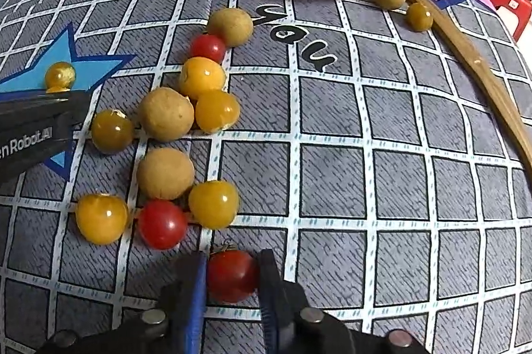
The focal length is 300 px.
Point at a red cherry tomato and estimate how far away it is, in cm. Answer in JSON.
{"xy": [231, 275], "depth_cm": 11.1}
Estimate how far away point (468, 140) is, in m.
0.140
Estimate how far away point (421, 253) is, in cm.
12.4
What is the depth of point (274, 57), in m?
0.161
